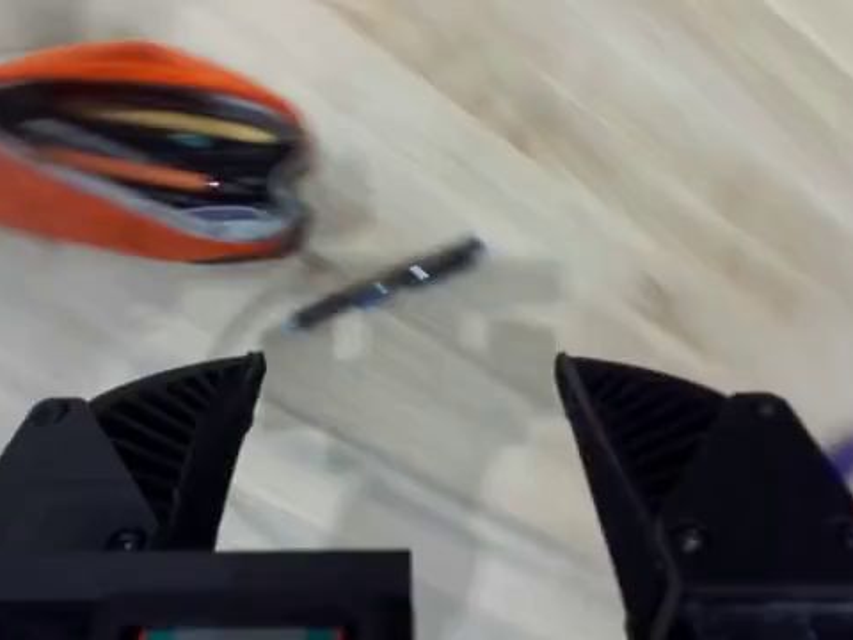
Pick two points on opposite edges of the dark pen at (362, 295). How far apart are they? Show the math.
Real size ≈ 13.9 cm
Edge pixels: (285, 326), (483, 247)
Size in the image = √((483 - 285)² + (326 - 247)²) = 213 px
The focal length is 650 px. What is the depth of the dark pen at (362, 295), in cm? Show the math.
Depth = focal length × real size / size in the image = 650 × 13.9 / 213 = 42.4 cm
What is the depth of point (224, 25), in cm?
39.2
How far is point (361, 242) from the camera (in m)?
0.418
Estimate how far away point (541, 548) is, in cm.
46.0
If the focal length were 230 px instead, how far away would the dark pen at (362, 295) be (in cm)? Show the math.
Depth = focal length × real size / size in the image = 230 × 13.9 / 213 = 15.0 cm
